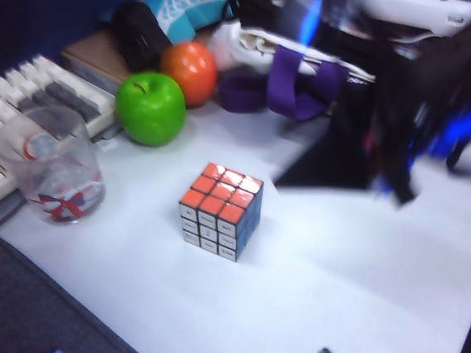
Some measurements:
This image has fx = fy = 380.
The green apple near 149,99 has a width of 7.8 centimetres.
